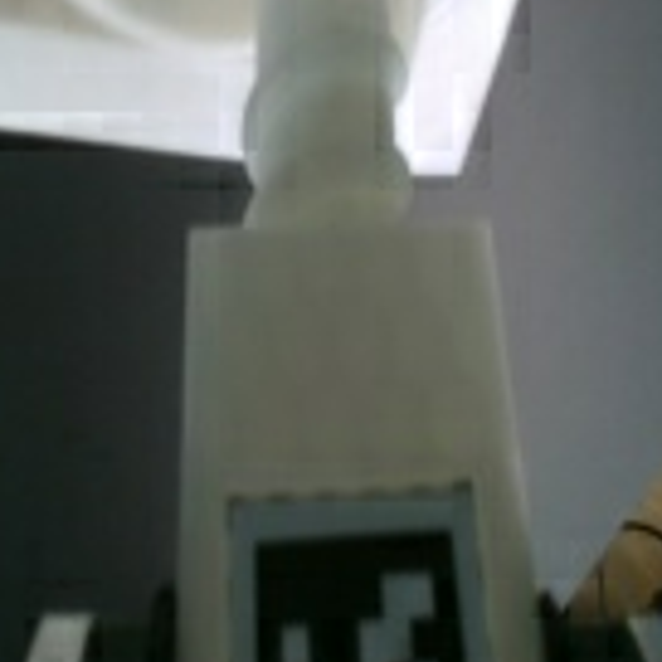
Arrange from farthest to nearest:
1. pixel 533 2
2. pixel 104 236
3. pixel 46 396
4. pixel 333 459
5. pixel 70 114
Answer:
pixel 46 396, pixel 104 236, pixel 533 2, pixel 70 114, pixel 333 459

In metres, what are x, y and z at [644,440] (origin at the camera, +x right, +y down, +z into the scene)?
(0.137, 0.027, 0.344)

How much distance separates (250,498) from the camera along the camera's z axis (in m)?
0.080

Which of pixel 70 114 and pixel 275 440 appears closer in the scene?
pixel 275 440

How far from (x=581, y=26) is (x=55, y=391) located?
7.93 inches

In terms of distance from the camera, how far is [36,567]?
1.214 ft

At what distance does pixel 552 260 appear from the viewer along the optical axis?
0.272 metres

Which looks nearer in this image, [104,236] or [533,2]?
[533,2]

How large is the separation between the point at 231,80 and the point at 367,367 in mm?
102

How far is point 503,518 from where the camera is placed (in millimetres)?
82

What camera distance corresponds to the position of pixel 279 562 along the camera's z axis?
0.077 m

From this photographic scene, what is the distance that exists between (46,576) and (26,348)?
121mm

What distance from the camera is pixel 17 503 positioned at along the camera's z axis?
337mm

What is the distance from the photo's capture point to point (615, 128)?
23.9cm

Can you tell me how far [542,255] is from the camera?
0.270 metres

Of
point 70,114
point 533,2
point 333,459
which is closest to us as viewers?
point 333,459

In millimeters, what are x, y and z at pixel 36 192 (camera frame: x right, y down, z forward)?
(-91, -24, 235)

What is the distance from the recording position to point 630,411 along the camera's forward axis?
1.085 ft

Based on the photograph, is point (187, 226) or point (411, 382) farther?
point (187, 226)

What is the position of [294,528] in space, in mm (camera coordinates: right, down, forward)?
(-4, 11, 78)

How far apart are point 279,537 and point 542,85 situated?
0.172m

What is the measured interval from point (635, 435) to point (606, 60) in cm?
14.7

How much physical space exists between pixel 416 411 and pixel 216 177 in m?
0.164
